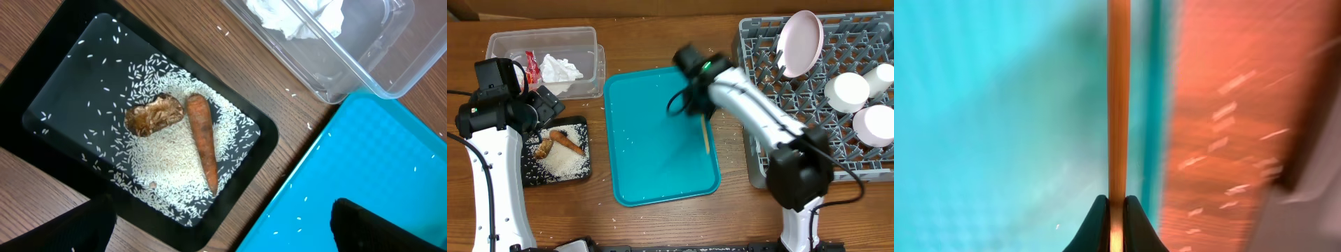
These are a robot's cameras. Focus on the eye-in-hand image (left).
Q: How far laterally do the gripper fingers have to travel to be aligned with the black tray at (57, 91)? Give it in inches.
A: Left: 7.6 in.
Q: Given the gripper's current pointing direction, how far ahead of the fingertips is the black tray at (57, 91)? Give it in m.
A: Around 0.182 m.
